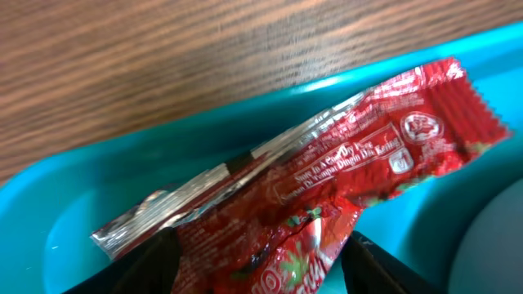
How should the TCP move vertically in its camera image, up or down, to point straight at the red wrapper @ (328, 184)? up
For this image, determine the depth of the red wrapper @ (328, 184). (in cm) 8.5
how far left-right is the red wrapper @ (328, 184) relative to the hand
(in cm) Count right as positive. 2.2
